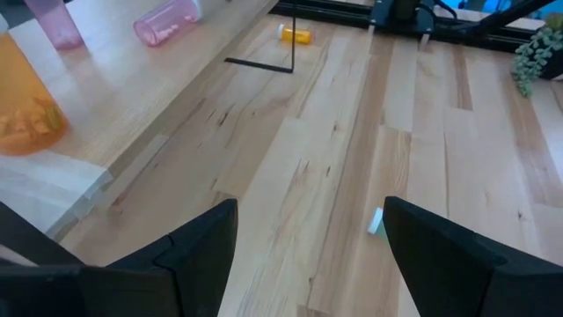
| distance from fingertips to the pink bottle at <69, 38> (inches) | 10.0 |
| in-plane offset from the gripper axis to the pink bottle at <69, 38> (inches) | 7.4 left; 2.8 up |
